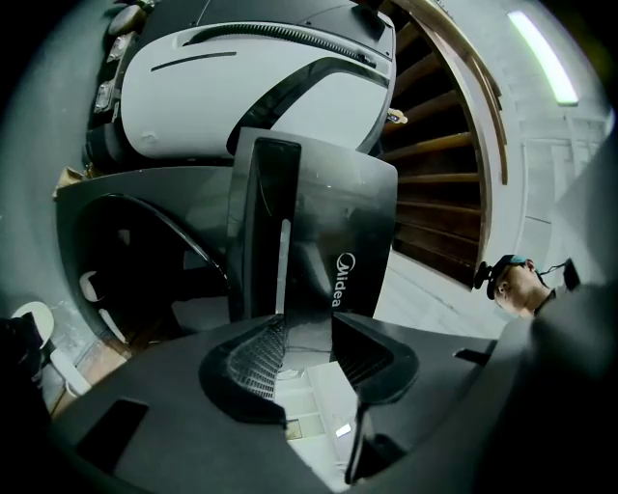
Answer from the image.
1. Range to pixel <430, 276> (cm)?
roughly 133.2 cm
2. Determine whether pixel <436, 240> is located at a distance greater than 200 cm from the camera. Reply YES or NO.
NO
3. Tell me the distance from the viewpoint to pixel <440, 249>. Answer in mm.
roughly 1241 mm
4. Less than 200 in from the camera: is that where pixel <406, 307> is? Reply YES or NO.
YES
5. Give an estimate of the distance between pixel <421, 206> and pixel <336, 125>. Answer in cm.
roughly 154.7 cm
